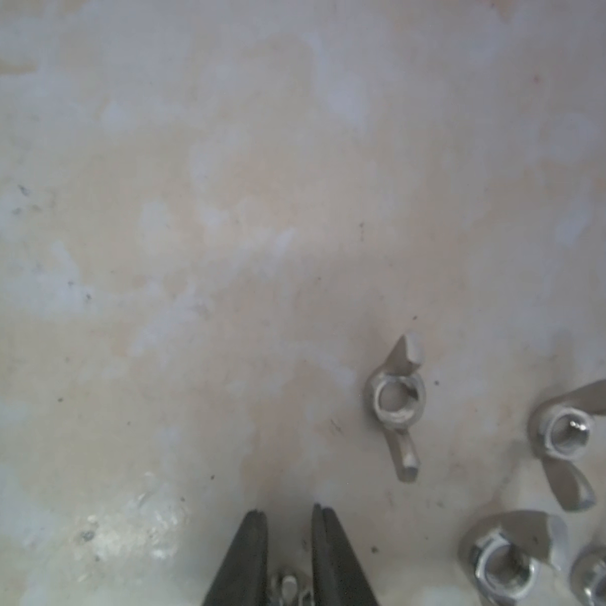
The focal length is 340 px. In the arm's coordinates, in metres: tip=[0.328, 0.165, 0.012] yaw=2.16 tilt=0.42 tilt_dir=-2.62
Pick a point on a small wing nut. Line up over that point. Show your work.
Small wing nut: at (289, 587)
Spot straight below the gripper: (309, 511)
Gap right in the image ≈ -0.006 m
Gap up in the image ≈ -0.018 m
Image right, in the arm's axes = (cos(yaw), sin(yaw)) = (cos(2.16), sin(2.16)) = (-0.556, 0.831)
Image up, in the arm's axes = (-sin(yaw), cos(yaw)) = (-0.831, -0.556)
Move = gap right × image right + gap up × image up = -0.006 × (-0.556, 0.831) + (-0.018) × (-0.831, -0.556) = (0.018, 0.005) m
New position = tip + move = (0.328, 0.165) + (0.018, 0.005) = (0.346, 0.170) m
Distance to move = √(0.018² + 0.005²) = 0.019 m
Already lined up (within 0.02 m)? 0.019 < 0.02, so yes
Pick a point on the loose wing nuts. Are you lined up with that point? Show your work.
Loose wing nuts: at (573, 430)
Spot straight below the gripper: (309, 511)
Gap right in the image ≈ 0.073 m
Gap up in the image ≈ 0.022 m
Image right, in the arm's axes = (cos(yaw), sin(yaw)) = (cos(2.16), sin(2.16)) = (-0.556, 0.831)
Image up, in the arm's axes = (-sin(yaw), cos(yaw)) = (-0.831, -0.556)
Move = gap right × image right + gap up × image up = 0.073 × (-0.556, 0.831) + 0.022 × (-0.831, -0.556) = (-0.059, 0.048) m
New position = tip + move = (0.328, 0.165) + (-0.059, 0.048) = (0.269, 0.213) m
Distance to move = √((-0.059)² + 0.048²) = 0.076 m
Lined up (within 0.02 m)? 0.076 ≥ 0.02, so no
